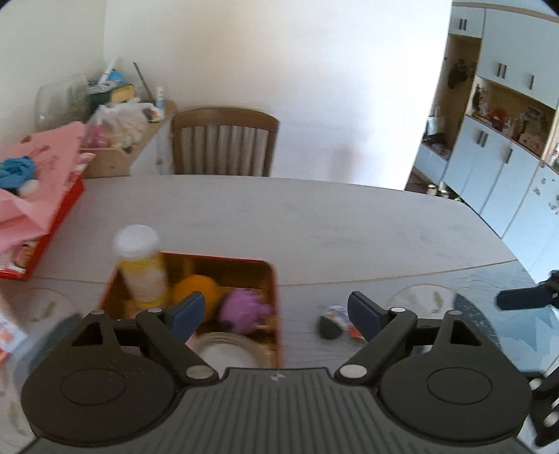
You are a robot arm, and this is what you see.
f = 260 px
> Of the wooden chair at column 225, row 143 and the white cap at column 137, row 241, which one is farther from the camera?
The wooden chair.
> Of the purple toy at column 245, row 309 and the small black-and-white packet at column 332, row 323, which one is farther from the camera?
The small black-and-white packet.
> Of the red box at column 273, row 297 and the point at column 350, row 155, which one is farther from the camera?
The point at column 350, row 155.
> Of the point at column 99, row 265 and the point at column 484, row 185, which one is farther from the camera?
The point at column 484, row 185.
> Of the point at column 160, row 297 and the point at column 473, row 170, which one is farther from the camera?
The point at column 473, row 170.
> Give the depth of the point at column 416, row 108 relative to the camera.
113.7 centimetres.
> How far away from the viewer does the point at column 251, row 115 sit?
99.4 centimetres.
